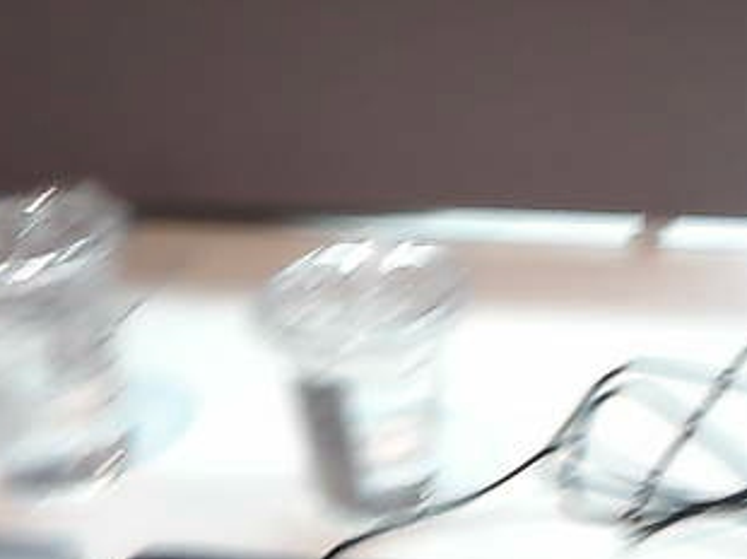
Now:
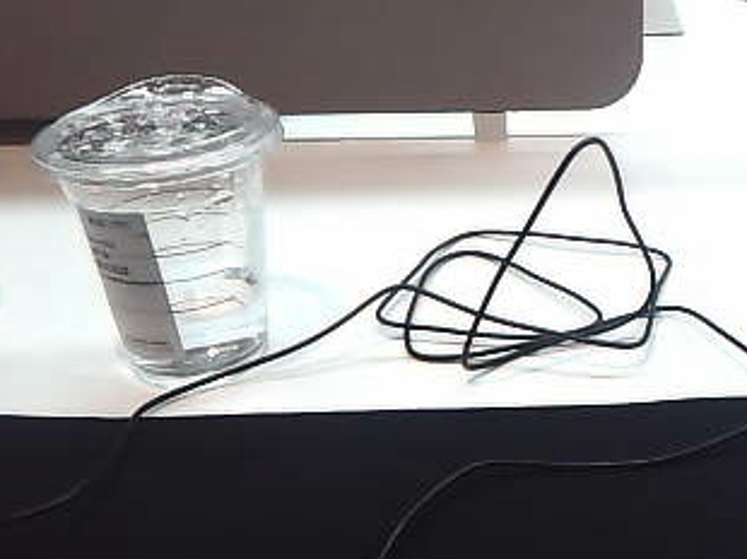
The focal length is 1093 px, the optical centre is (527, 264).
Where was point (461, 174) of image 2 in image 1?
[623, 288]
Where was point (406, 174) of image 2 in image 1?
[568, 285]
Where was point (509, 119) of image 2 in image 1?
[673, 226]
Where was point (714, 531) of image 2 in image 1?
out of view
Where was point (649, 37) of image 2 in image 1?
out of view
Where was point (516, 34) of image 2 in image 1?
[683, 152]
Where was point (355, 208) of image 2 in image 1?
[520, 325]
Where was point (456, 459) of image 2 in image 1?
out of view
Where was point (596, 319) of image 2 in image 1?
out of view
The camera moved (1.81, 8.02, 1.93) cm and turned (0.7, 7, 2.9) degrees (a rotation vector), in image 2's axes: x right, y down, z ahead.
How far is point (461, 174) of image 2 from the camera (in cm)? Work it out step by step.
Match in image 1: (623, 288)
Lens distortion: small
Corrected for the turn = (623, 288) rotated by (-0.7, -7, -2.9) degrees = (491, 300)
Shift in y = 300 - 174 = 126 px
Pixels from centre = 300 - 264 = 36 px
Depth = (focal length × move down - pixels from centre × move ahead) / shift = (1093 × 8.02 - 36 × 1.93) / 126 = (8765.86 - 69.48) / 126 = 8696.38 / 126 = 69.0 cm
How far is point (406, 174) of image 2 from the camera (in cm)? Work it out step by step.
Match in image 1: (568, 285)
Lens distortion: small
Corrected for the turn = (568, 285) rotated by (-0.7, -7, -2.9) degrees = (436, 300)
Shift in y = 300 - 174 = 126 px
Pixels from centre = 300 - 264 = 36 px
Depth = (focal length × move down - pixels from centre × move ahead) / shift = (1093 × 8.02 - 36 × 1.93) / 126 = (8765.86 - 69.48) / 126 = 8696.38 / 126 = 69.0 cm
